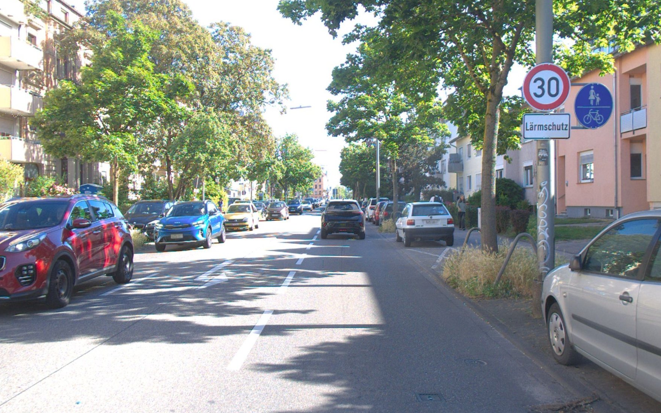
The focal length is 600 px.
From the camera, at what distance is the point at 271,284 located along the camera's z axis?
426 inches

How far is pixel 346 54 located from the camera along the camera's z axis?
13.3 m

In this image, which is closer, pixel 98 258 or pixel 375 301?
pixel 375 301

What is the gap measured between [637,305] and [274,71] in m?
42.1

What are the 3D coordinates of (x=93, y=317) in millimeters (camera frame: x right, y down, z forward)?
(-3062, 1369, 7906)

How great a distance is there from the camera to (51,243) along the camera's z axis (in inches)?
349

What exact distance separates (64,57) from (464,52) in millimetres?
33445

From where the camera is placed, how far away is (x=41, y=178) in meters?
36.1

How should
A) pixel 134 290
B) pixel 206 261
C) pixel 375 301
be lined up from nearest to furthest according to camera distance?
pixel 375 301 → pixel 134 290 → pixel 206 261

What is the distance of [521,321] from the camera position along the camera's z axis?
24.7 ft

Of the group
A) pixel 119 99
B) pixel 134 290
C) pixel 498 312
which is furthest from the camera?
pixel 119 99

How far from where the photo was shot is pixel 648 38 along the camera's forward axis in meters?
8.98

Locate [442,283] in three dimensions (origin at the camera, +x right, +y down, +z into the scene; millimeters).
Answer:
(2128, 1384, 11409)

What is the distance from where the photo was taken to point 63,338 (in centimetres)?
672

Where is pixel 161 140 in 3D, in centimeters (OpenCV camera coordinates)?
(-1180, -440, 4250)

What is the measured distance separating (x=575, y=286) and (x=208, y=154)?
29900 millimetres

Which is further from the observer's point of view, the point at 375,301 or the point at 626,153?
the point at 626,153

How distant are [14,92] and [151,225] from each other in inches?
615

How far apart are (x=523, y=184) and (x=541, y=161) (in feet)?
13.9

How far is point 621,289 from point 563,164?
1385 inches

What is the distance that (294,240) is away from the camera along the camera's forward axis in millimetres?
22456

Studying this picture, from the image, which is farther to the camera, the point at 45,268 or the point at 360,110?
the point at 360,110

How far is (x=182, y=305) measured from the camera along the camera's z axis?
855 cm
